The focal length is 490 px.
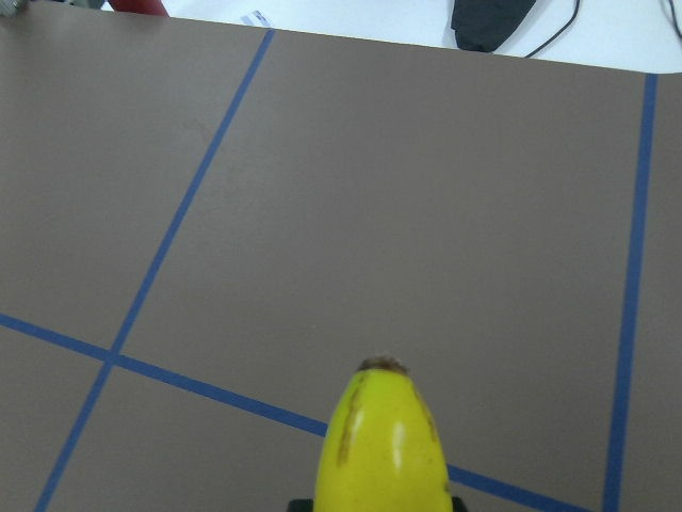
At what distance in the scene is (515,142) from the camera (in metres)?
0.46

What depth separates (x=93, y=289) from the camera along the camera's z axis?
1.532 feet

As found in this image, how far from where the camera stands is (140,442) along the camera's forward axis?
1.310 ft

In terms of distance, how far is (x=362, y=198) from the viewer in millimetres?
458

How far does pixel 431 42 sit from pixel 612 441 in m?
0.53

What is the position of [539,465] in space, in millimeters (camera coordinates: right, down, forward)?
(138, 144, 344)

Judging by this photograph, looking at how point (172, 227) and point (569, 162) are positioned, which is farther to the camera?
point (172, 227)

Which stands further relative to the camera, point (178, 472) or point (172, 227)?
point (172, 227)

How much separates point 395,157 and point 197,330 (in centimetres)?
24.1

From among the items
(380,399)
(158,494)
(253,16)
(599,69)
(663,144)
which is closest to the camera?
(380,399)

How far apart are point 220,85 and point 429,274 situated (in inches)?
12.70

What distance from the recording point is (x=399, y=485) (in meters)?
0.13

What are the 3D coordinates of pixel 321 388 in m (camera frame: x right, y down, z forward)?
(-0.016, 0.104, 0.392)

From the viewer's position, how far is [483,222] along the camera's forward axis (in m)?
0.43

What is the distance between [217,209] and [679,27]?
608 mm

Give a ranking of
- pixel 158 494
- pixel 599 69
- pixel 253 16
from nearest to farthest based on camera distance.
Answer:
1. pixel 158 494
2. pixel 599 69
3. pixel 253 16

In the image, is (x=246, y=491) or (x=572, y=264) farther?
(x=572, y=264)

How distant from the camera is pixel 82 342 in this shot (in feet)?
1.46

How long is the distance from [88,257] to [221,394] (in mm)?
201

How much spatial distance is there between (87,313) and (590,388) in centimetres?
42.9

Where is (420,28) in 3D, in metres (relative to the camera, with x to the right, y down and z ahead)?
(0.109, -0.317, 0.682)

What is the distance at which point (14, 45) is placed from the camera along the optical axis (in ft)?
2.10

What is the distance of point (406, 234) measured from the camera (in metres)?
0.44
